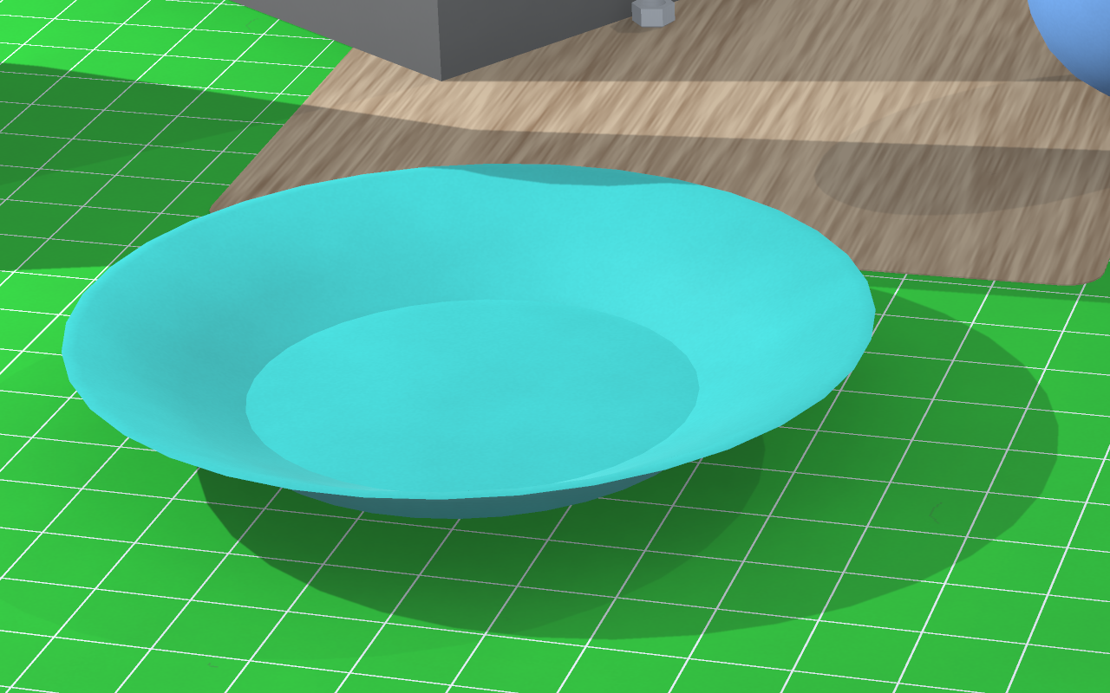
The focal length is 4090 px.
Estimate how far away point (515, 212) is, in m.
0.907
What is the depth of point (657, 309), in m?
0.879
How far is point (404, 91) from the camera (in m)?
1.020
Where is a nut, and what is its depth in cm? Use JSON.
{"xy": [653, 12], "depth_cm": 105.3}
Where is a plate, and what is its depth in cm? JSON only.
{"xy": [468, 335], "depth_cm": 87.6}
